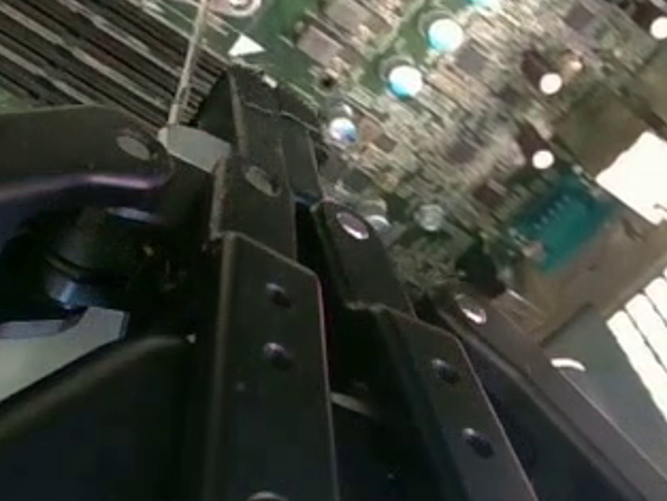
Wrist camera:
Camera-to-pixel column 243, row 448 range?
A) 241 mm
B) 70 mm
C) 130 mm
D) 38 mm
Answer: B) 70 mm
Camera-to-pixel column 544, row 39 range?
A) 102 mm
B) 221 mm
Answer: B) 221 mm
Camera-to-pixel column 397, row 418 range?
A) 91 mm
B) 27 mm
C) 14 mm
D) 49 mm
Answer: A) 91 mm
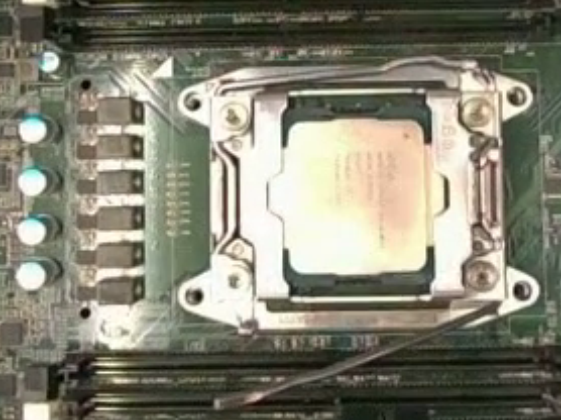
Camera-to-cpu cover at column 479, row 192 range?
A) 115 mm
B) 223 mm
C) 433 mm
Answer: B) 223 mm
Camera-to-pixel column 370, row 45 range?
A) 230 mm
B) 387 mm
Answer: A) 230 mm
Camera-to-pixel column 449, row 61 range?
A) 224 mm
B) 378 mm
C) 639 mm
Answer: A) 224 mm
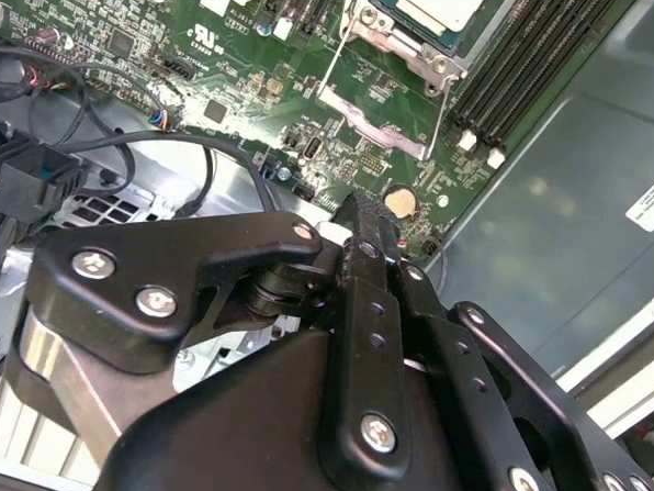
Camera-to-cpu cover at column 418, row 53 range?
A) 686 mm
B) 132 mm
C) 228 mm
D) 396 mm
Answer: C) 228 mm
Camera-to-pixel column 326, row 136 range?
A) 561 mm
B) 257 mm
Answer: B) 257 mm
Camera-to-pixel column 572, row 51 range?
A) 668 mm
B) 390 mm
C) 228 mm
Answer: C) 228 mm
